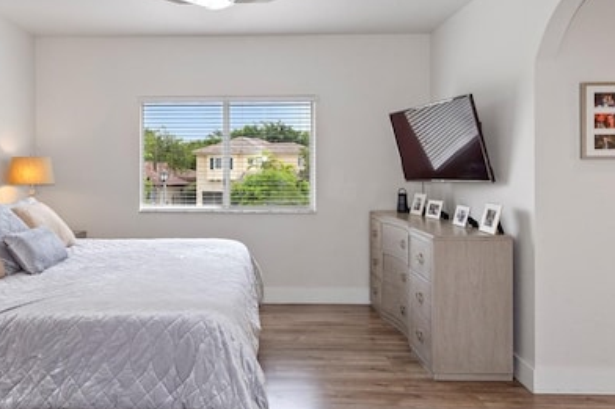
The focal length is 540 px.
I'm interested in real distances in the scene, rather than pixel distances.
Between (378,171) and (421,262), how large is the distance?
5.43 feet

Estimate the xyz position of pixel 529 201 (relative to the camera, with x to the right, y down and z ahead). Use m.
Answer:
(1.31, -0.02, 3.39)

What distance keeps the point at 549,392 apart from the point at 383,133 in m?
2.69

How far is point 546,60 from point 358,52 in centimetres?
217

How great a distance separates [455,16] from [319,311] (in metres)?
2.80

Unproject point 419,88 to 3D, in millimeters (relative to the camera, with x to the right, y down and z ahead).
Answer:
(1050, -1113, 5263)

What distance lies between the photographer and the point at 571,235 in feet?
10.9

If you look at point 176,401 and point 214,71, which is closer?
point 176,401

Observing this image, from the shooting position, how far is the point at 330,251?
5.27m

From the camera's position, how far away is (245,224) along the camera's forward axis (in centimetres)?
520

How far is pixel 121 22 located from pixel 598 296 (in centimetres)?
404

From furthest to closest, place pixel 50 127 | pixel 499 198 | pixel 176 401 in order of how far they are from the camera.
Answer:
pixel 50 127 → pixel 499 198 → pixel 176 401

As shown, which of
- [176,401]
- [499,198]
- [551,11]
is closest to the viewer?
[176,401]

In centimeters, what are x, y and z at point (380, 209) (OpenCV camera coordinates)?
(68, 4, 530)

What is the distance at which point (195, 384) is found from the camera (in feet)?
6.22

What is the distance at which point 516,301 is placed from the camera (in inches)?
143

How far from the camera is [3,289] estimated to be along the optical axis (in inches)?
90.0

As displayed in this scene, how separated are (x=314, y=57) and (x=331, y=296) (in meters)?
2.31

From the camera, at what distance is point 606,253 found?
11.0 ft

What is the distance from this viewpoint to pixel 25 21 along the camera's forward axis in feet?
14.2

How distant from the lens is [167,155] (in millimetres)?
5155

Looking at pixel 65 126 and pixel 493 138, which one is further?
pixel 65 126
